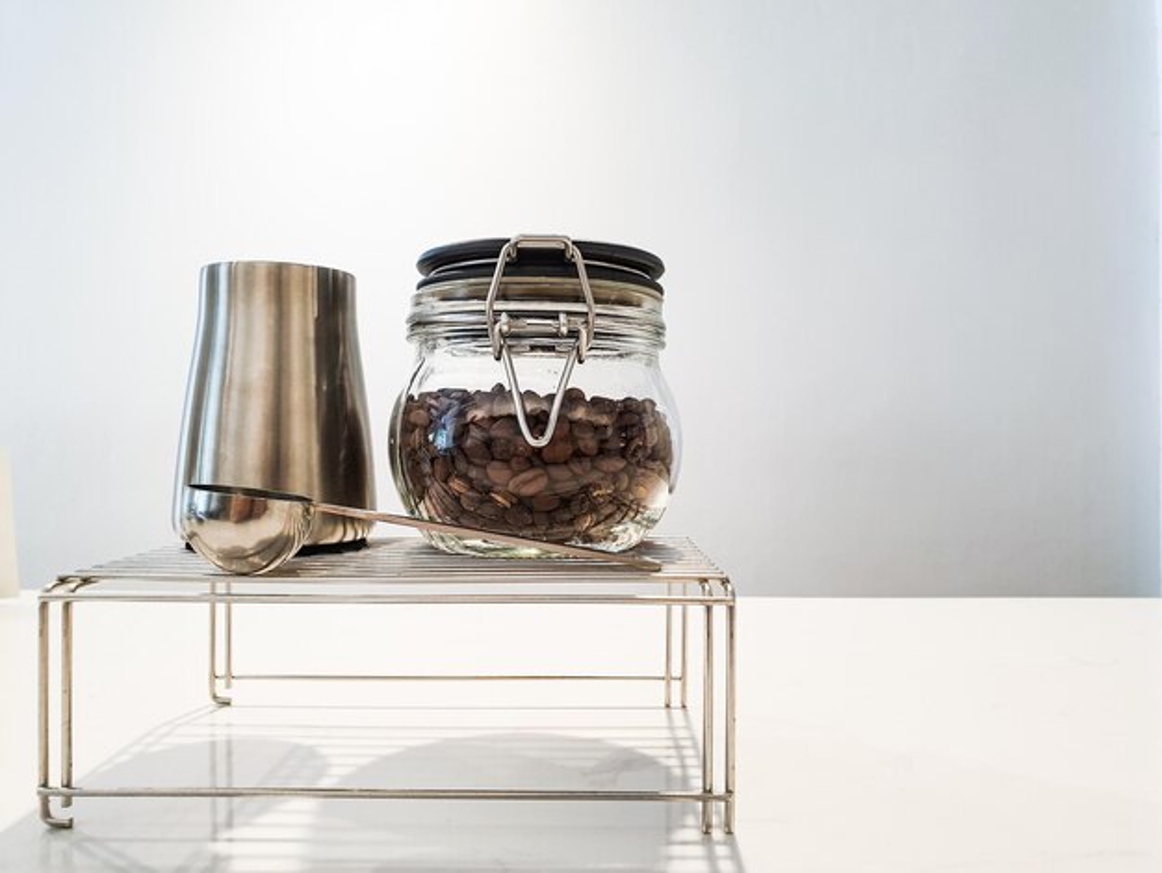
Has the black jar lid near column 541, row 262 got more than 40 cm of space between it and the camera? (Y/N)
Y
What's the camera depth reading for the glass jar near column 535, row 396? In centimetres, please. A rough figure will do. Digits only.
56
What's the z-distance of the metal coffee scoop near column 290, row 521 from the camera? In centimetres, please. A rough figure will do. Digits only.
52
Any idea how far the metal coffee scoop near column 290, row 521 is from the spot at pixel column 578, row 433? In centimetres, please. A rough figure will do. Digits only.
10
